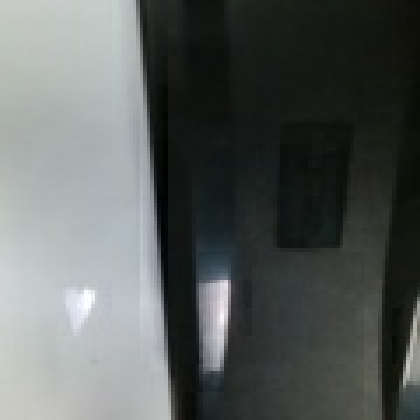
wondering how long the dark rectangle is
20 mm
